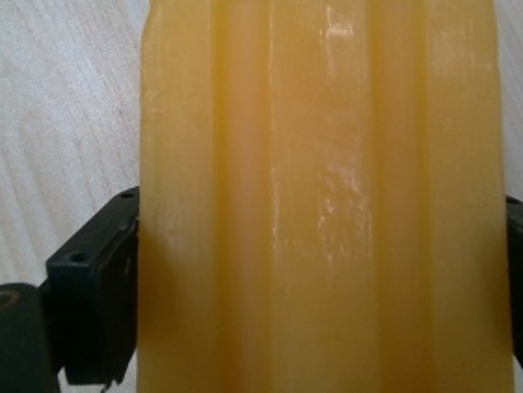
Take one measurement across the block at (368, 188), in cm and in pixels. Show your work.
Actual size ~ 6.9 cm
Edge pixels: (142, 188), (503, 188)
Apparent size = 503 - 142 = 361 px
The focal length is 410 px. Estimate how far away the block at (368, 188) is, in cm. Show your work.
Distance from the camera = focal length * actual size / apparent size = 410 * 6.9 / 361 = 7.8 cm
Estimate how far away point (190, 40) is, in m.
0.079
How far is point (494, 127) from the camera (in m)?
0.077
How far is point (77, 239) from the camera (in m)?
0.071
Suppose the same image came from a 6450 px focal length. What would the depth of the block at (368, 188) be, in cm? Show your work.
Distance from the camera = focal length * actual size / apparent size = 6450 * 6.9 / 361 = 123.3 cm
